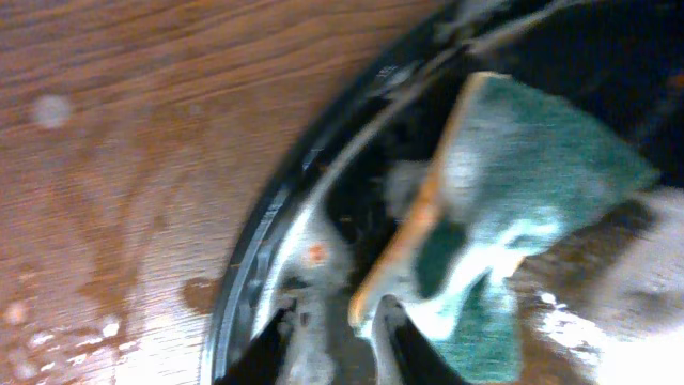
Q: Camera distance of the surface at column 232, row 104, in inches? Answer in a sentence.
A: That's 5.1 in.
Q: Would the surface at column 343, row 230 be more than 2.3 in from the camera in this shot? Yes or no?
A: Yes.
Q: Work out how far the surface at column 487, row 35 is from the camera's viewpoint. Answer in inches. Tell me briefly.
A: Estimated at 5.0 in.
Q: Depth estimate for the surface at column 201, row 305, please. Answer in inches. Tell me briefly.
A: Roughly 5.8 in from the viewpoint.
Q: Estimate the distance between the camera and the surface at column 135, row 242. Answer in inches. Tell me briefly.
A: About 5.6 in.
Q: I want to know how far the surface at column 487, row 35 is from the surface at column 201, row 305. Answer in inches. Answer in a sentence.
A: They're about 6.2 in apart.
